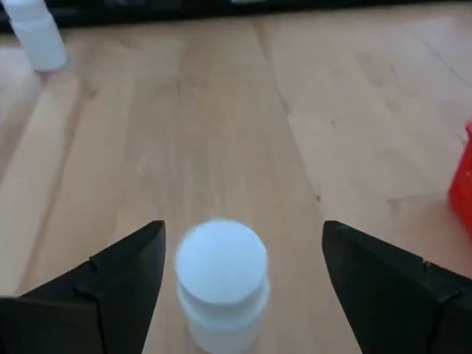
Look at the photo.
Should the robot move its gripper left or right to line up with the bottle seen at (31, 21)? -> left
Would a straight-line move of 8 mm from the gripper's fingertips be too short to reach the white cap seen at (222, 252)? Answer yes or no. -> yes
To get to the bottle seen at (31, 21), which way along the depth axis does the white cap seen at (222, 252) move, closer to the camera or farther from it? -> farther
The white cap seen at (222, 252) doesn't move. Which direction in the frame, up or down, does the bottle seen at (31, 21) have to travel to reach it? -> down
